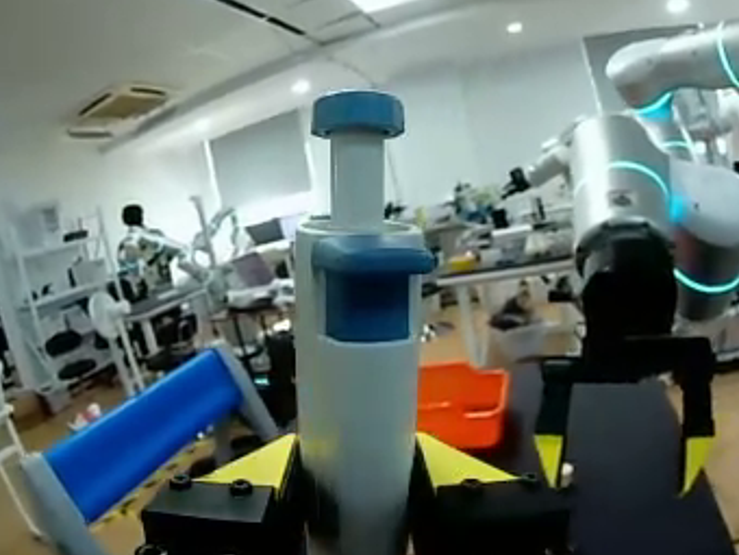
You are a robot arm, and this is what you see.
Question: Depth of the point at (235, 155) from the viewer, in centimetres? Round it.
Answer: 595 cm

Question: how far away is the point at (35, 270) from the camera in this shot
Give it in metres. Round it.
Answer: 3.82 m

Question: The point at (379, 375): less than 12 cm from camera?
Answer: Yes

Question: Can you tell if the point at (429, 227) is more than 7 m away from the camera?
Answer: No

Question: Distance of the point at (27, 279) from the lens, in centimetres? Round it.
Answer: 350 cm

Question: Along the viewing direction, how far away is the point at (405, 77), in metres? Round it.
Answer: 5.10 m

